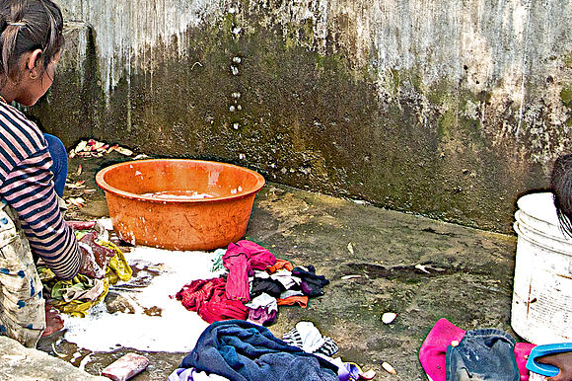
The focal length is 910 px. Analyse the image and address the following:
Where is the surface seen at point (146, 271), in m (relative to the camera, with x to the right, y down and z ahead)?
(-0.65, 0.38, 4.30)

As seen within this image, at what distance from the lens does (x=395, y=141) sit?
4.92m

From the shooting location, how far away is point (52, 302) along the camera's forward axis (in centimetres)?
386

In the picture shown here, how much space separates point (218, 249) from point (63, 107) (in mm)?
1866

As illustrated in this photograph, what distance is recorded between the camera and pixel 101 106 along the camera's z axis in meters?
5.92

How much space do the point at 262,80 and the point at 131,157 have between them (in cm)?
112

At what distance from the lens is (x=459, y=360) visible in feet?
10.9

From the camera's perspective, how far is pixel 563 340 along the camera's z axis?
3.48m

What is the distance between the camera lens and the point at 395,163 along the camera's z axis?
495cm

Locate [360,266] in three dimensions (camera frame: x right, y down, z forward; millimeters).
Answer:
(364, 372, 4435)

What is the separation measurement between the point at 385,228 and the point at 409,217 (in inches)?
7.8

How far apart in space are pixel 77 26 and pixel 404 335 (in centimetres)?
311

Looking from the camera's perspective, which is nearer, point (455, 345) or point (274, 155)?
point (455, 345)

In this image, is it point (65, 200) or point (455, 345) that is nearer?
point (455, 345)

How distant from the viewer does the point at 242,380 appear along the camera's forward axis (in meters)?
3.06

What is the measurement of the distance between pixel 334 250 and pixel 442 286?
62 centimetres

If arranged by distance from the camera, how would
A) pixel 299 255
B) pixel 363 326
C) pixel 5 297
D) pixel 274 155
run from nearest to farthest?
pixel 5 297
pixel 363 326
pixel 299 255
pixel 274 155

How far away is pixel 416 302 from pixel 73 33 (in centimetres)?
287

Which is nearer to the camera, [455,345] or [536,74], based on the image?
[455,345]

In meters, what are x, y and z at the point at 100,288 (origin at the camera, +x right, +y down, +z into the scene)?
(-0.79, 0.42, 3.93)

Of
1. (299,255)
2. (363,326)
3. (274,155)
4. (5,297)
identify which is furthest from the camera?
(274,155)

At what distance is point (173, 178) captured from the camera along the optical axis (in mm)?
4984

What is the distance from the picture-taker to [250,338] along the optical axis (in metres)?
3.35
